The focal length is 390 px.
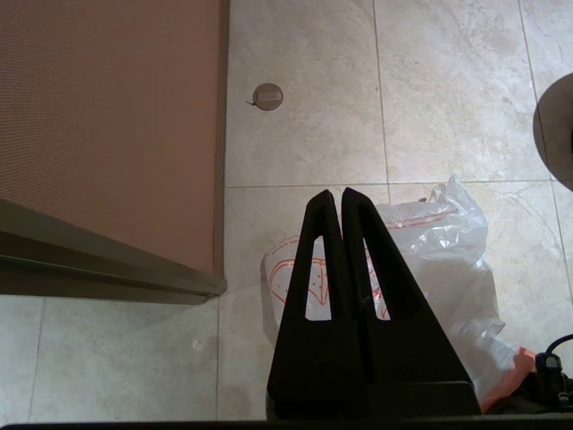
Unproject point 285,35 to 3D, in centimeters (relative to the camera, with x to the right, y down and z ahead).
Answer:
(-0.3, -36.2, 78.9)

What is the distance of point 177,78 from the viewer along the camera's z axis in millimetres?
466

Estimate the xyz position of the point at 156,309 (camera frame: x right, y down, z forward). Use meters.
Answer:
(-0.215, 0.156, 0.647)

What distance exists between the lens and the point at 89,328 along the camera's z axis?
0.639 metres

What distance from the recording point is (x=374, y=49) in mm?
775

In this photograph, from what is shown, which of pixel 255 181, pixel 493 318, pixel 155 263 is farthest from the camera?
pixel 255 181

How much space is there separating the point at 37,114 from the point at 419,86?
68.9 centimetres

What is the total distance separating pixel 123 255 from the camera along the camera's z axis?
29.4 cm

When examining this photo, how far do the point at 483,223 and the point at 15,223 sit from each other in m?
0.585

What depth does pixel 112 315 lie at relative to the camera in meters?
0.644

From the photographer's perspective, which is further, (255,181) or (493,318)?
(255,181)

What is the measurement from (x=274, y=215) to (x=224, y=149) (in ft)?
0.499

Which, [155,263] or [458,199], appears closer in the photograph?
[155,263]

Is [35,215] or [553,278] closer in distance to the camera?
[35,215]

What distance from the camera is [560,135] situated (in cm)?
71.3

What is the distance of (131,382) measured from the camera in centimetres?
61.6

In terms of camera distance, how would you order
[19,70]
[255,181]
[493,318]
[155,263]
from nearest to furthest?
[19,70] < [155,263] < [493,318] < [255,181]

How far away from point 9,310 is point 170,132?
46.1 centimetres

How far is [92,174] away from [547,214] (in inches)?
28.44

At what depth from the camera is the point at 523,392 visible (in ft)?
1.443

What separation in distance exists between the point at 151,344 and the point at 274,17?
666 mm

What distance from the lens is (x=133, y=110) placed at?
34.7 cm

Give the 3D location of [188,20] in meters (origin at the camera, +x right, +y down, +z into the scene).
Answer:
(-0.131, -0.261, 0.527)
